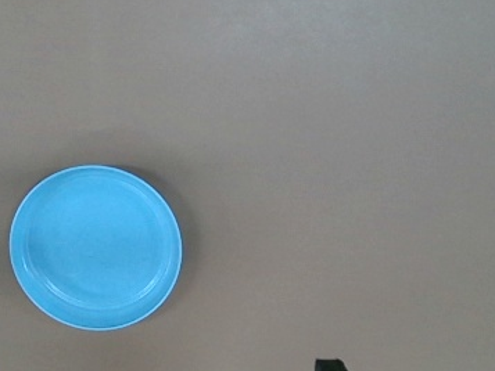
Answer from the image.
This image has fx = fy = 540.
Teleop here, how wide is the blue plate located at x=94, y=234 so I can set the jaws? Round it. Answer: 20 cm
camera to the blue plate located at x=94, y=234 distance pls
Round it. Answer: 63 cm
